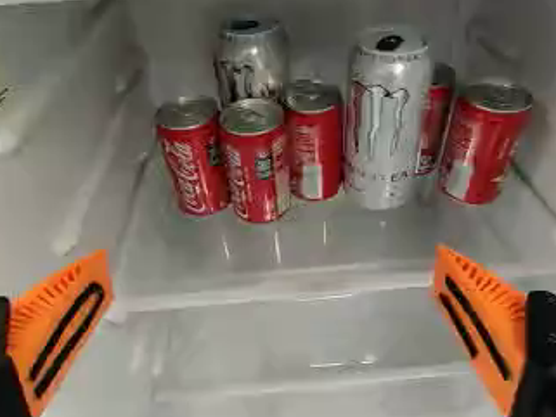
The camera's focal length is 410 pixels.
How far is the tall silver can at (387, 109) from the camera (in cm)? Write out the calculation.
Actual size: about 15.4 cm
Opposite edges: (382, 207), (393, 26)
Apparent size = sqrt((393 - 382)^2 + (207 - 26)^2) = 181 px
Depth = focal length * actual size / apparent size = 410 * 15.4 / 181 = 34.9 cm
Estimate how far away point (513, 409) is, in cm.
12.1
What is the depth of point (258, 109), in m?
0.35
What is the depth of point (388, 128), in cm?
32.1
